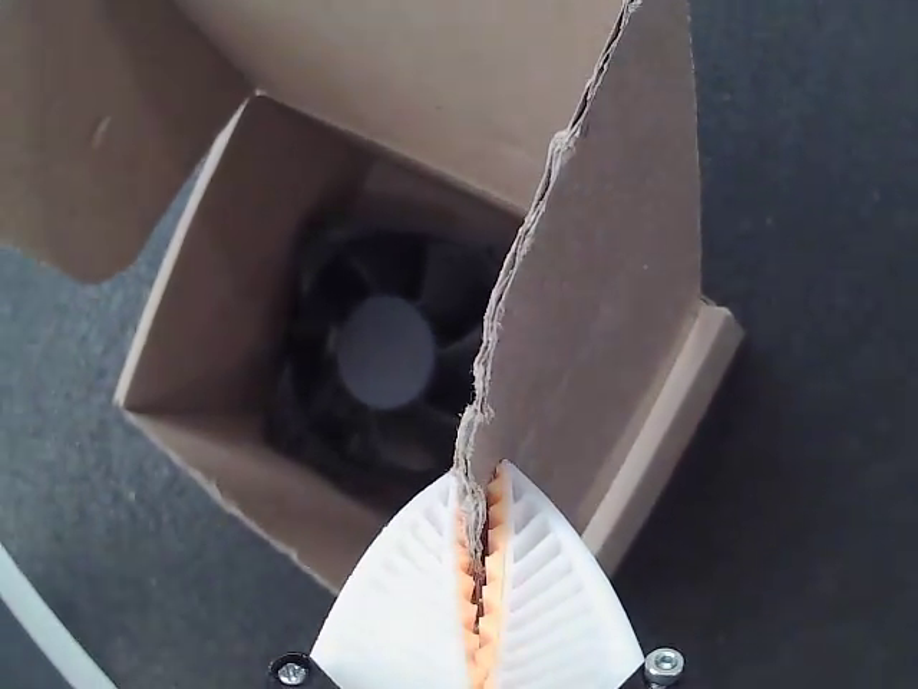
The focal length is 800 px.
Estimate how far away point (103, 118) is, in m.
0.205
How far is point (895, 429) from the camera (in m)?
0.245
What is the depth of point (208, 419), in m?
0.297
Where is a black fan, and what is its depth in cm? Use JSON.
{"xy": [382, 352], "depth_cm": 28.8}
